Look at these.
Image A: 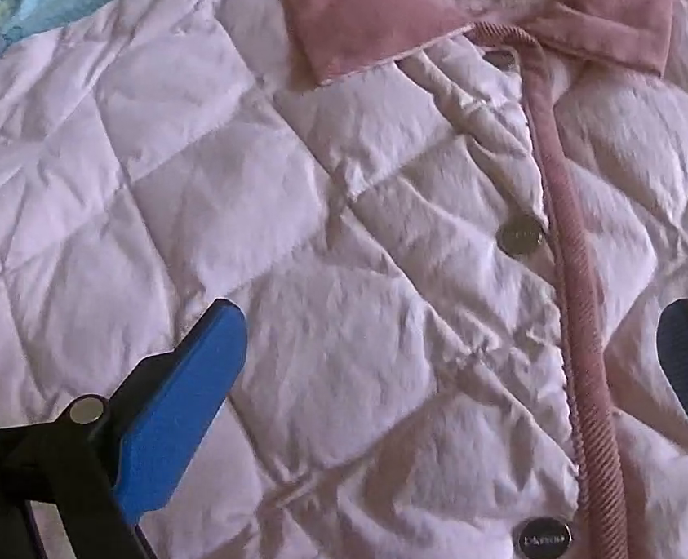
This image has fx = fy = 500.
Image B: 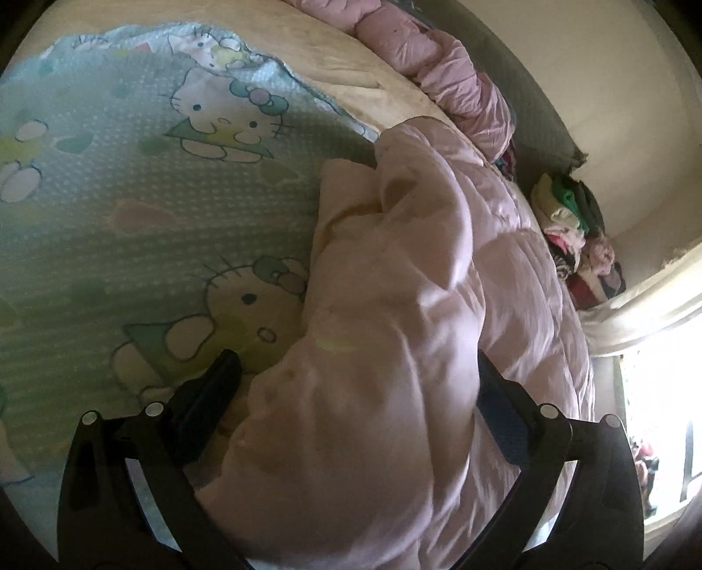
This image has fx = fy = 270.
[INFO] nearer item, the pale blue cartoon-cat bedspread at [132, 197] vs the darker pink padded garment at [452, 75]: The pale blue cartoon-cat bedspread.
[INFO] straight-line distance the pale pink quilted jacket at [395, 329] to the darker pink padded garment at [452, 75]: 1061 millimetres.
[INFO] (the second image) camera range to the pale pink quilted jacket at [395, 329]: 77 millimetres.
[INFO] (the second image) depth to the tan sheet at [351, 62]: 469 millimetres.
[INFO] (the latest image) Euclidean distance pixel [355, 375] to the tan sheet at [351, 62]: 657 millimetres.
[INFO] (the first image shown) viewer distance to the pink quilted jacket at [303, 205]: 178 millimetres.
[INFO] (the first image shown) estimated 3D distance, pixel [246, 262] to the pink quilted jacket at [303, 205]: 29 millimetres.
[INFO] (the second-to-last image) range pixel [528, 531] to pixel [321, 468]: 57 millimetres.
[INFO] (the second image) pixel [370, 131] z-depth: 251 millimetres.
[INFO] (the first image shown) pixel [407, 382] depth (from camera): 143 millimetres.
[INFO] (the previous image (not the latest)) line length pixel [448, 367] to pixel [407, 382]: 13 millimetres.
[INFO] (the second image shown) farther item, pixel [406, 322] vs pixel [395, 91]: Pixel [395, 91].
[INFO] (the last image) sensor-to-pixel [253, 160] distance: 154 millimetres.
